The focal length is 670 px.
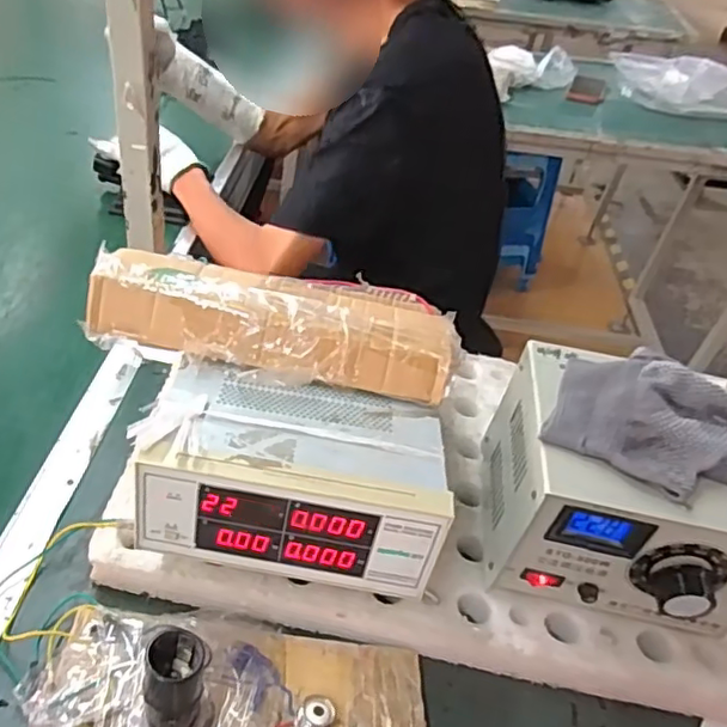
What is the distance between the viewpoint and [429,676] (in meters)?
0.518

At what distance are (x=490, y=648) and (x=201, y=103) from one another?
3.273 feet

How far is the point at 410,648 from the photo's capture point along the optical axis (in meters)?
0.508

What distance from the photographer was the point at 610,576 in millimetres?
527

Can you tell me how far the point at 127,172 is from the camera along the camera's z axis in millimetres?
657

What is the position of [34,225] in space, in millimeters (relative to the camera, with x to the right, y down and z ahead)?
(-502, -207, 985)

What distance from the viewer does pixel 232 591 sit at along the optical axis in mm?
497

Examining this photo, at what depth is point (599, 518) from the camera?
0.502 m

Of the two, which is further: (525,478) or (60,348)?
(60,348)

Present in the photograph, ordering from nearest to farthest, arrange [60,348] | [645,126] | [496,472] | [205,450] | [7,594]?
[205,450] → [7,594] → [496,472] → [60,348] → [645,126]

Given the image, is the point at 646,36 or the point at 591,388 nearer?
the point at 591,388

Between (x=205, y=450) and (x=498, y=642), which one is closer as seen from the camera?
(x=205, y=450)

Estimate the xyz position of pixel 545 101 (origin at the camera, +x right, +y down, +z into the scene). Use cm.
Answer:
(39.7, -58.5, 171.5)

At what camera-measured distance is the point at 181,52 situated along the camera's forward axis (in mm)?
1094

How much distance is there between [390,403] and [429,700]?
231 millimetres

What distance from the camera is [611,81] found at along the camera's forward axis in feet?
5.682

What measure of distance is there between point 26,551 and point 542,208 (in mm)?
2084

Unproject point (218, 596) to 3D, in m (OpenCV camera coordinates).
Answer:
(-0.114, 0.183, 0.497)

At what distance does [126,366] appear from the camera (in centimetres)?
72.5

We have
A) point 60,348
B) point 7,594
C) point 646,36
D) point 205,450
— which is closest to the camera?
point 205,450

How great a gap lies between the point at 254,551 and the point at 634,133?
1.545 meters

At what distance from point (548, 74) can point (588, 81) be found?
0.096 m

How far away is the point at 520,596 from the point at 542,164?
6.435ft
